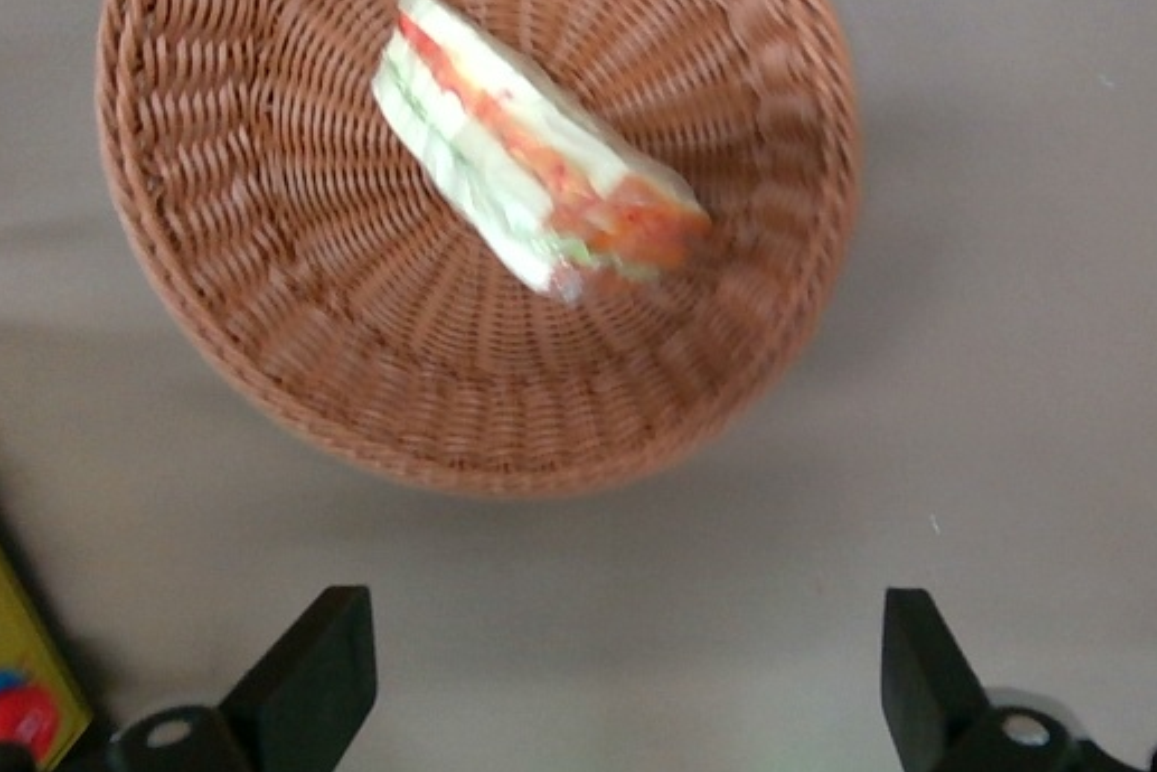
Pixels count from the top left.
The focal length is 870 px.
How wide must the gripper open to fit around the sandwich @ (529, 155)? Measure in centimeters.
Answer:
It's about 5.6 centimeters across.
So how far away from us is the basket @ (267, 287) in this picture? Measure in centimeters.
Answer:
Around 38.6 centimeters.
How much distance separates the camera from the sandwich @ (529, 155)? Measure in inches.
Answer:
That's 11.6 inches.
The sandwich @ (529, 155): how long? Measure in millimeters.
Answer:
It measures roughly 144 millimeters.
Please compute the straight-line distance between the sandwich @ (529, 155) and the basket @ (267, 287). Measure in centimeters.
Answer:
Around 16.9 centimeters, point to point.
